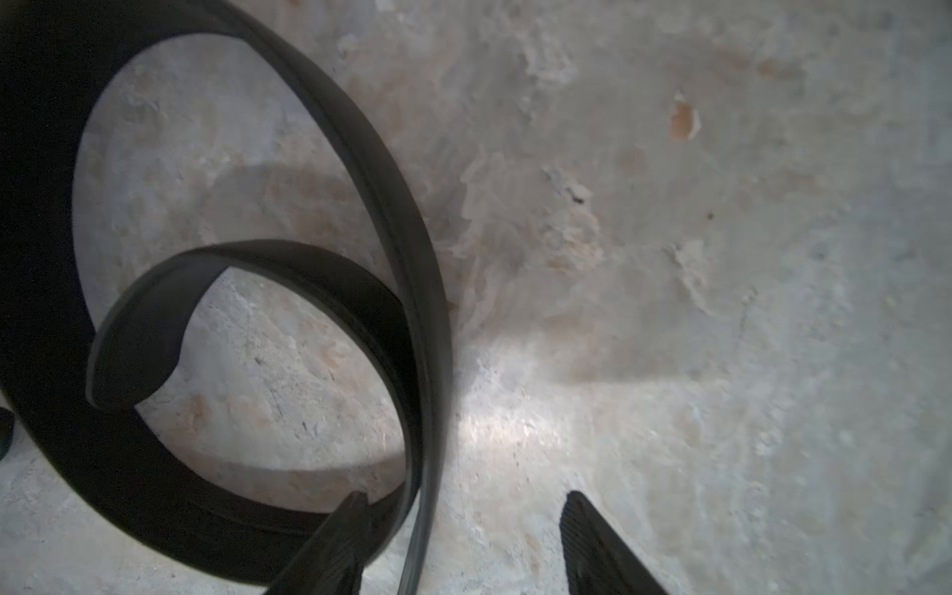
Aiming the tool tip at the coiled belt @ column 67, row 42 without moving forward requires 14 cm left and 11 cm up.
The forward distance from the fingertips along the tool axis to the coiled belt @ column 67, row 42 is 8 cm.
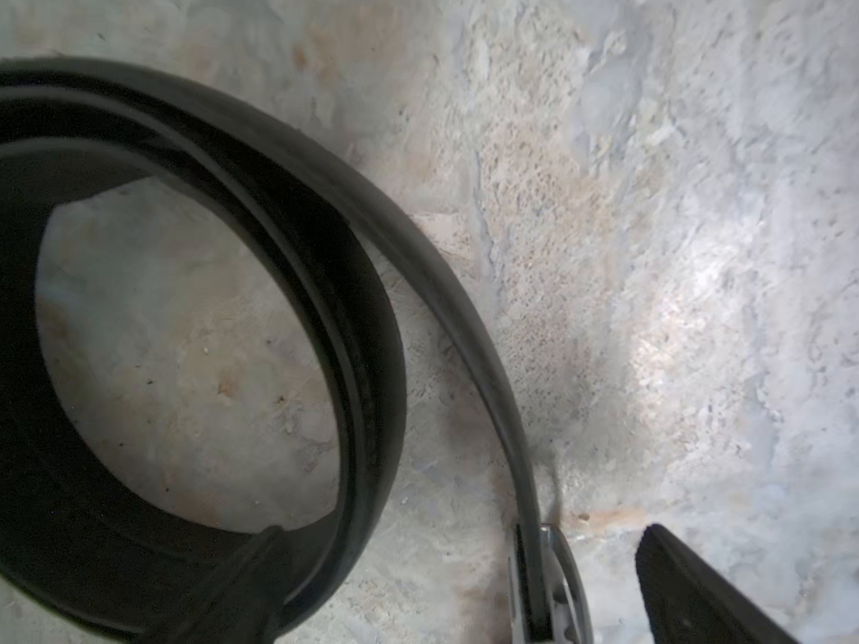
Aiming the tool tip at the belt @ column 61, row 128 without moving forward requires 9 cm left and 9 cm up.
The forward distance from the fingertips along the tool axis to the belt @ column 61, row 128 is 3 cm.
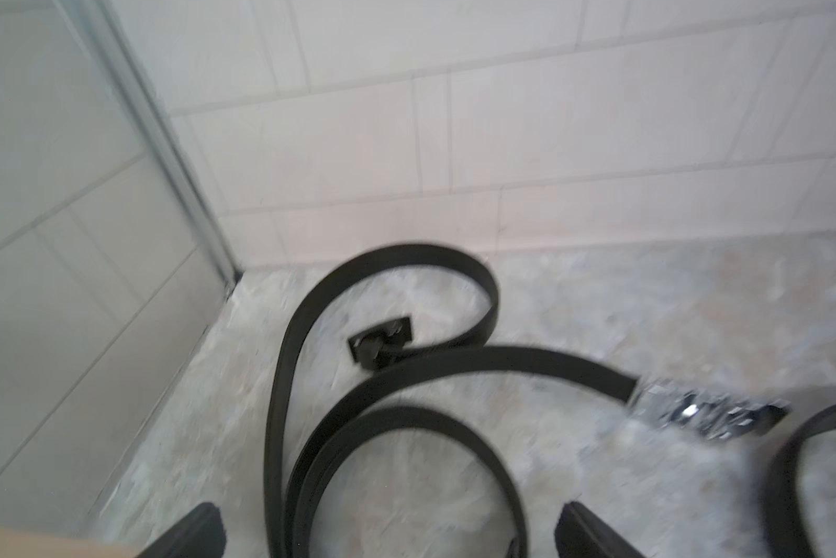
The forward distance from the fingertips along the tool axis to the coiled belt @ column 722, row 415 is 12 cm.
